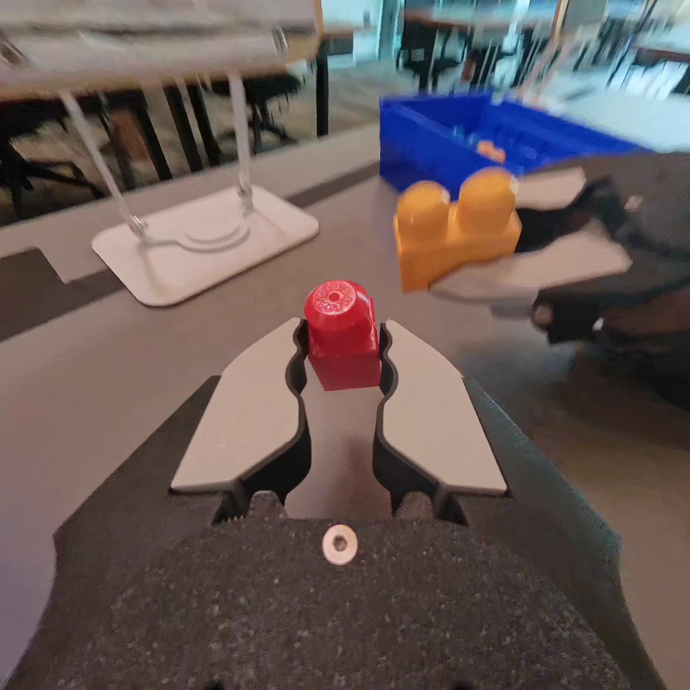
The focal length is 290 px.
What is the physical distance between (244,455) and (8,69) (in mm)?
276

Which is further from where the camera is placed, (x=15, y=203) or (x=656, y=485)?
(x=15, y=203)

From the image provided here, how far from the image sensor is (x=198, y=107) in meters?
1.188

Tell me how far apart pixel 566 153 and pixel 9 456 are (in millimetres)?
656

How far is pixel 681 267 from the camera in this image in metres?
0.132

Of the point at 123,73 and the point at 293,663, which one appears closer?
the point at 293,663

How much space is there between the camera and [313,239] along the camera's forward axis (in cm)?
36.1

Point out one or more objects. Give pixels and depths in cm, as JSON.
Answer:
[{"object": "blue bin", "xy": [422, 149], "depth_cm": 36.7}, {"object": "orange block", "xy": [453, 233], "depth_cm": 15.5}, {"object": "small red block", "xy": [341, 337], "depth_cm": 11.7}, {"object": "grey table", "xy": [112, 373], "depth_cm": 23.0}]

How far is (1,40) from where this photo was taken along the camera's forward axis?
6.43 inches

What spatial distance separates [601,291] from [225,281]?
0.302 metres

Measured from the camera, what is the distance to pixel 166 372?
0.765 ft

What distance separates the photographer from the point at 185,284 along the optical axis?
0.292 metres

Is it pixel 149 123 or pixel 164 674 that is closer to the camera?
pixel 164 674

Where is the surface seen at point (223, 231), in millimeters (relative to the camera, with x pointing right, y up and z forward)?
(-143, 135, 342)

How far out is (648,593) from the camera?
0.528 ft

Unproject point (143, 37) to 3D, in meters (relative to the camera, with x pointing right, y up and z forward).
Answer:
(-0.145, 0.220, 0.208)

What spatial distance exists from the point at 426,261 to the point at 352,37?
2.236 metres

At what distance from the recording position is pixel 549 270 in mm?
150
